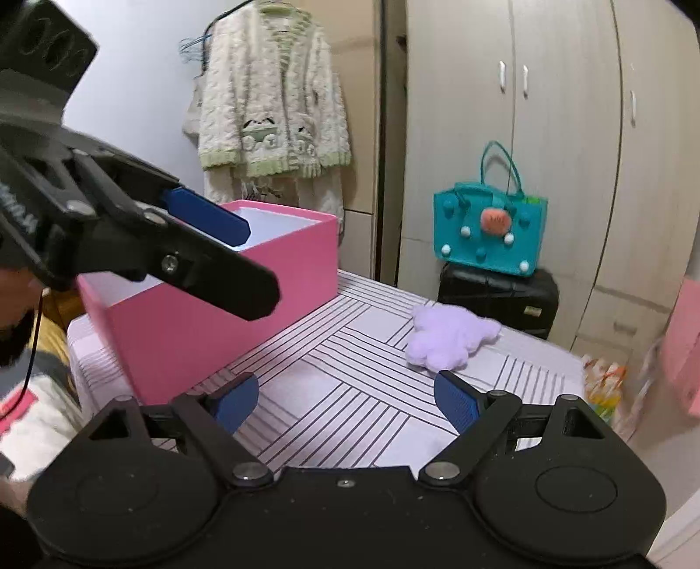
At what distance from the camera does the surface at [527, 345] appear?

roughly 0.333 meters

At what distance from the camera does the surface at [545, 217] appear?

roughly 0.808 meters

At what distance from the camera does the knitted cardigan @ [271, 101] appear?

roughly 0.855 meters

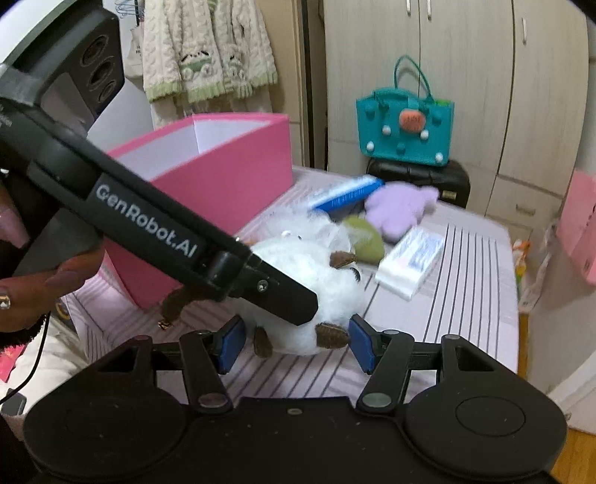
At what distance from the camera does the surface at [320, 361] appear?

roughly 0.189 meters

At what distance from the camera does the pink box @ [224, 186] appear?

roughly 0.273 meters

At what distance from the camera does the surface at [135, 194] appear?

roughly 0.066 meters

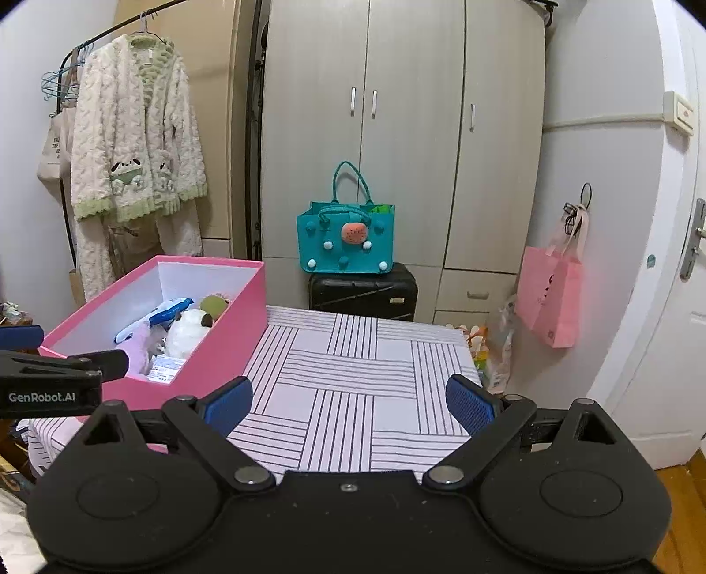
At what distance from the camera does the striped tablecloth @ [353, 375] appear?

roughly 0.422 meters

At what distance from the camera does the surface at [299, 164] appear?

roughly 1.039 meters

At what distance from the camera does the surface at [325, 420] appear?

roughly 0.348 meters

